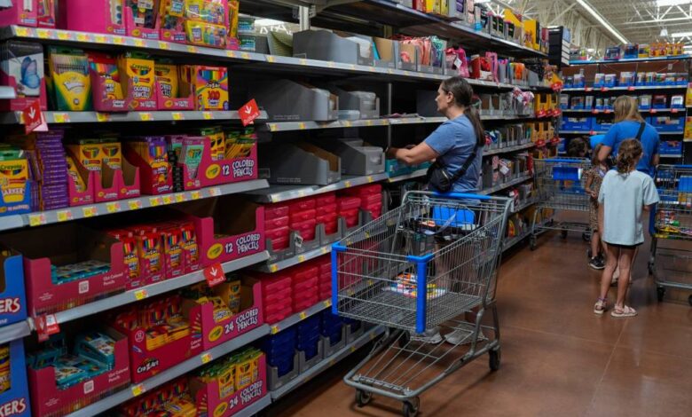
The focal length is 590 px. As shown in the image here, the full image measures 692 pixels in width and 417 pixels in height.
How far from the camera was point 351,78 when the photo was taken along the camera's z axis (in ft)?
15.2

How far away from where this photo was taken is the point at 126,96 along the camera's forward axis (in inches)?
93.7

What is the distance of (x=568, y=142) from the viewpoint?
12.9 meters

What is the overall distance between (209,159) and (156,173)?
0.32m

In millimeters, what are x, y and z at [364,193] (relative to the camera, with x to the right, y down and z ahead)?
(126, -101, 4066)

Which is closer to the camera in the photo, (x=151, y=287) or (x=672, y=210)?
(x=151, y=287)

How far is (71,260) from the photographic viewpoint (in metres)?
2.86

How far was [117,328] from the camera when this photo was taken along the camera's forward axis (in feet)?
8.61

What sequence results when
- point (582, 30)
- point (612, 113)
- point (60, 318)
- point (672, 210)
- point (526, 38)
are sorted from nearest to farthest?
point (60, 318), point (672, 210), point (526, 38), point (612, 113), point (582, 30)

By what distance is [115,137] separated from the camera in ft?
8.24

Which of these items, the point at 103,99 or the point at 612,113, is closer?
the point at 103,99

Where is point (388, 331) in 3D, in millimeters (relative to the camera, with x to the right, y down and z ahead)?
(269, 784, 3754)

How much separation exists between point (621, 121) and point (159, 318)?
4802mm

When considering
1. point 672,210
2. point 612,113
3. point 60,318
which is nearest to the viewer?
point 60,318

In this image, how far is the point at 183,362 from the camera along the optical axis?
9.19 ft

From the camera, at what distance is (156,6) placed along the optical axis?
251 centimetres

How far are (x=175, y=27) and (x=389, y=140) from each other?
2586mm

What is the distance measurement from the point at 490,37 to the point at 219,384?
4708 millimetres

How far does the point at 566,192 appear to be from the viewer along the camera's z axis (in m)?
7.56

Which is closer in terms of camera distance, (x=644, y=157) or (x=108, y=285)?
(x=108, y=285)

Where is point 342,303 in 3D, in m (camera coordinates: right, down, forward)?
(-0.02, 0.54, 3.33)

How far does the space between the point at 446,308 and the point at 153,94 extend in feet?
6.39

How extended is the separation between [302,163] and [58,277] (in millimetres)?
1613
